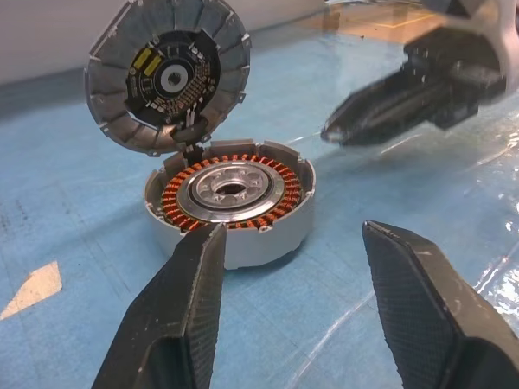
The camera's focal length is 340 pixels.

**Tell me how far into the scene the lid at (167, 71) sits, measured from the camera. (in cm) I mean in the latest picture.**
About 17.8 cm.

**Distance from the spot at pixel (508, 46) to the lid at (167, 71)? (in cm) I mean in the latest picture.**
About 20.0 cm.

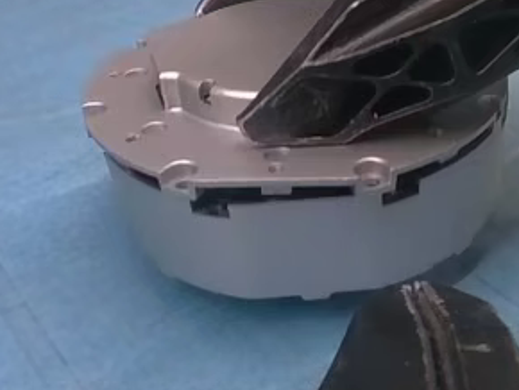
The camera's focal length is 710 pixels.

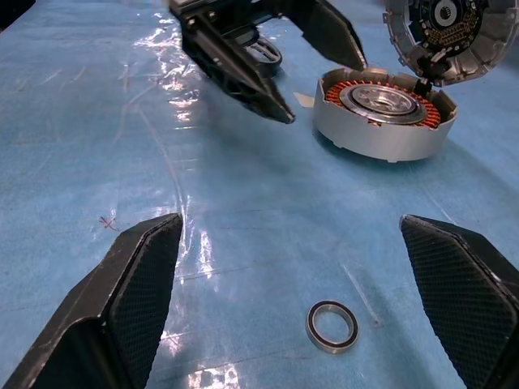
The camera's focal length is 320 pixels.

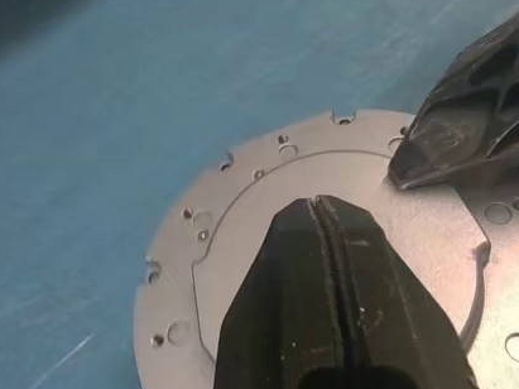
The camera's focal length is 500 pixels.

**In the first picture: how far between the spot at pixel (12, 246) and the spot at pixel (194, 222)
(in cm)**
About 12.4 cm.

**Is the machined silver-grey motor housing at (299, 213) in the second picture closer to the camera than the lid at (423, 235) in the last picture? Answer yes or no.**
No.

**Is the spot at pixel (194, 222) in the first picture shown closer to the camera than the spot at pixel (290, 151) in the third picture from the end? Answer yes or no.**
No.

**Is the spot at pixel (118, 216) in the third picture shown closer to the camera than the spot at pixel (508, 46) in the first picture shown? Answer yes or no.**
Yes.

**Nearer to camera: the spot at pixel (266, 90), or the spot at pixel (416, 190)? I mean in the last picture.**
The spot at pixel (416, 190).

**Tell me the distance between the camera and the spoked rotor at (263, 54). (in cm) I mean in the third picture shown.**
About 30.0 cm.

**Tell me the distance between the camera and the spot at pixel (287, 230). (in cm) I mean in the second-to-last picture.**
About 16.8 cm.

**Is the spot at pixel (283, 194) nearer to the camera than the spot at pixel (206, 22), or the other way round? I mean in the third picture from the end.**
The spot at pixel (283, 194).

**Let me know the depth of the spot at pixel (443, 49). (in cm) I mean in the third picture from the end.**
About 11.7 cm.

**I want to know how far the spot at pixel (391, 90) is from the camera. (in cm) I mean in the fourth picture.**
About 19.3 cm.

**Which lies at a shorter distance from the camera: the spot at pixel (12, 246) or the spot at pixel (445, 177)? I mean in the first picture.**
The spot at pixel (12, 246).

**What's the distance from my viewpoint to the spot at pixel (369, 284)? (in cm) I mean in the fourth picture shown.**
About 6.7 cm.

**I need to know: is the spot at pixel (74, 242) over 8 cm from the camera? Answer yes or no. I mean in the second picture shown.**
Yes.

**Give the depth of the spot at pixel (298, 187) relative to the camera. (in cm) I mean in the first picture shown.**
About 18.7 cm.

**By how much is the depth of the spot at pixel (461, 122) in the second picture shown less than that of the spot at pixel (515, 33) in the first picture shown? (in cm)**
7.1 cm.

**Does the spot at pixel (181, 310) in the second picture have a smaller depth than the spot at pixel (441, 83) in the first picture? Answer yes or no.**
Yes.

